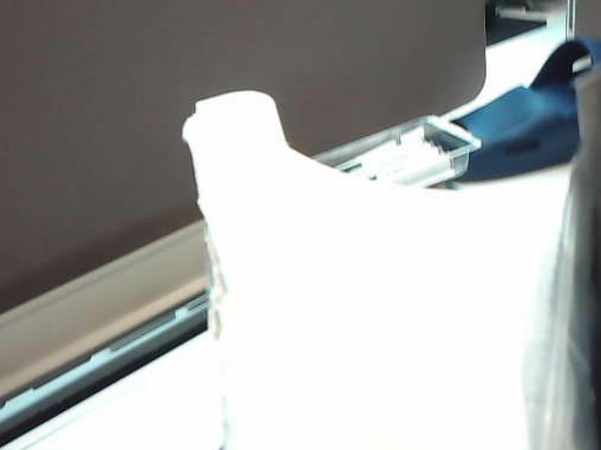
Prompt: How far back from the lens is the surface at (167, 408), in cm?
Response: 42.7 cm

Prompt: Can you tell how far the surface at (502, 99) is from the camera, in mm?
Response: 629 mm

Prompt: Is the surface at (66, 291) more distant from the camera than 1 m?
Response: No

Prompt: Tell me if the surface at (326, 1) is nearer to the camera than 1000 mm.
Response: Yes

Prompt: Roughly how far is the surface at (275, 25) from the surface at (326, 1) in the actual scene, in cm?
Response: 6.4 cm

